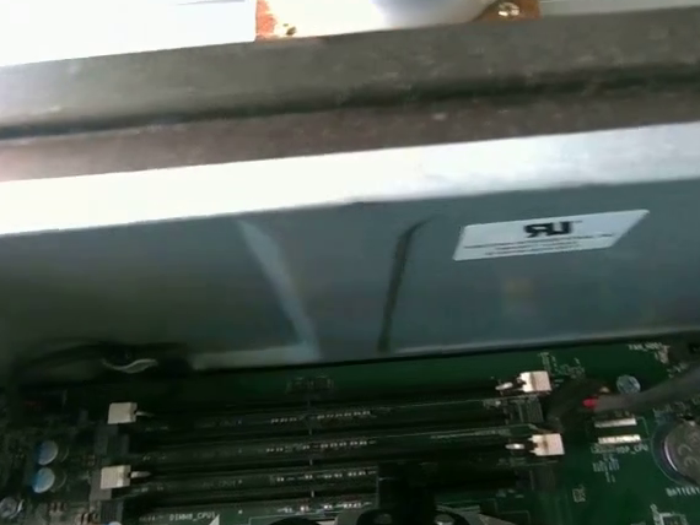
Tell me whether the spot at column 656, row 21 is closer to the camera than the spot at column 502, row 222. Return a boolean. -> true
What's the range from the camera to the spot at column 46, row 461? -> The spot at column 46, row 461 sits about 16.7 cm away.
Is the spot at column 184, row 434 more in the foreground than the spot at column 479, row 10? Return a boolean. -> true
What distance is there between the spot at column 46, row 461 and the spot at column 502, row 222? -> ~17.6 cm
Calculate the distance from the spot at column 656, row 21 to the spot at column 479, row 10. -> Estimated: 23.7 cm.
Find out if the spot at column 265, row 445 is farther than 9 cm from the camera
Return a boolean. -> true
